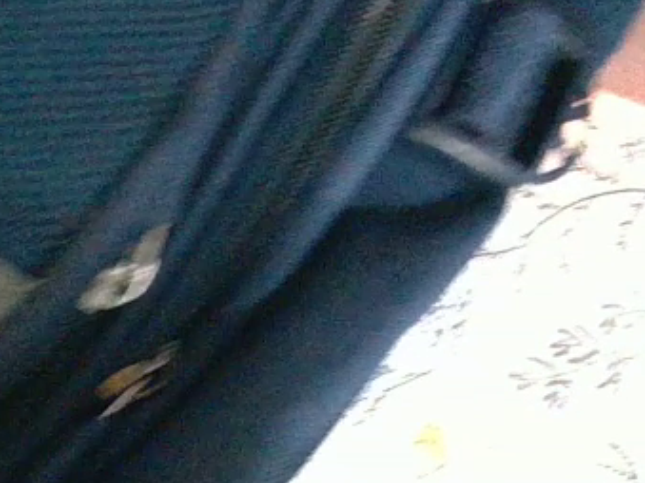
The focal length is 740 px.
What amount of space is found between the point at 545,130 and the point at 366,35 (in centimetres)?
4.1

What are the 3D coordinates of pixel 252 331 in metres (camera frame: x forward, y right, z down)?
(0.126, -0.012, 0.015)

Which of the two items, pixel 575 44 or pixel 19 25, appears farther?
pixel 575 44

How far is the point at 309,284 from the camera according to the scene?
0.13 m

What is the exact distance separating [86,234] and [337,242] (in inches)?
1.97

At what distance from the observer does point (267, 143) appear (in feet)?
0.40

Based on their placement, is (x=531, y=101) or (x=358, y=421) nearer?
(x=531, y=101)

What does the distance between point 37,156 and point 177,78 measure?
0.92 inches

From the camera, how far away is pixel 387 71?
13.0 cm

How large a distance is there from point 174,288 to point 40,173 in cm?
2.9

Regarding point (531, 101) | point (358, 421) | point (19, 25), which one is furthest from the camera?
point (358, 421)

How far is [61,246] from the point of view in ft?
0.32

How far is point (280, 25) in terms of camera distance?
0.12 m

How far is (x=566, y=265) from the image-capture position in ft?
0.88

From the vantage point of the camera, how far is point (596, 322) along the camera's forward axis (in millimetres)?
271

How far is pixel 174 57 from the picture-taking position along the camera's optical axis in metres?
0.11

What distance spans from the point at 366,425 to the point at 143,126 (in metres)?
0.13

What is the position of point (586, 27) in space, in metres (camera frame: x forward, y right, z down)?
(0.152, 0.052, -0.042)

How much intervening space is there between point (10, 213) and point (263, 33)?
4.8cm

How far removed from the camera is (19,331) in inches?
3.76

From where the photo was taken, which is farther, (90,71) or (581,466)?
(581,466)

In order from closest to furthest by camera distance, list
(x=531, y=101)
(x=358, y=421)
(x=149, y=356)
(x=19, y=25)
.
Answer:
(x=19, y=25)
(x=149, y=356)
(x=531, y=101)
(x=358, y=421)

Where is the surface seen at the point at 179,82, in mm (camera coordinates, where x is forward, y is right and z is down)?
(106, -21, -23)
